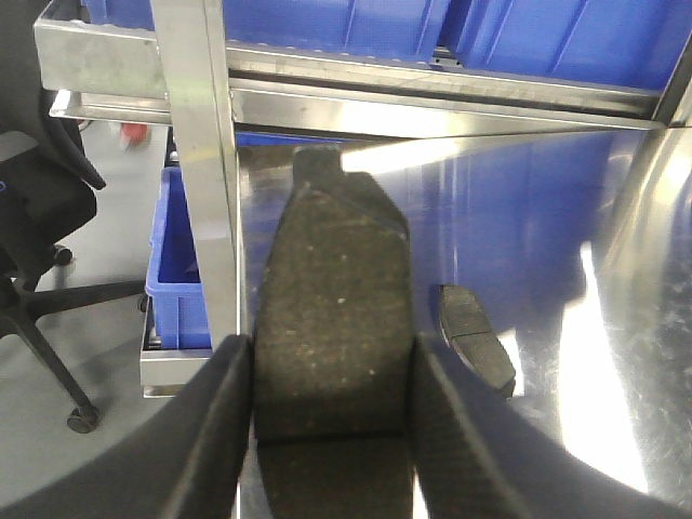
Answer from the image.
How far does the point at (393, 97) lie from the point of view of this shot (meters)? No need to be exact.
approx. 0.62 m
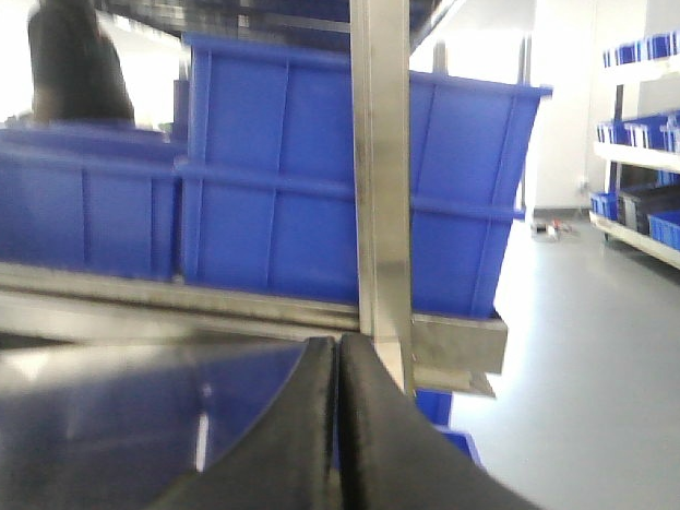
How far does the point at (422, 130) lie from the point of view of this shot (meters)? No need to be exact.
approx. 0.69 m
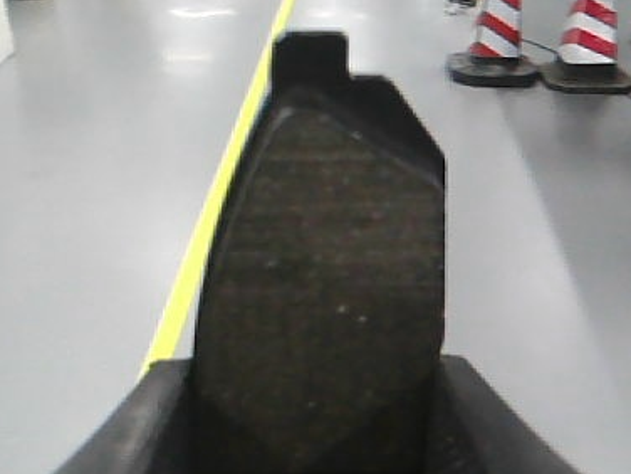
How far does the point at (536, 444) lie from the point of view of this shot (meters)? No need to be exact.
approx. 0.10 m
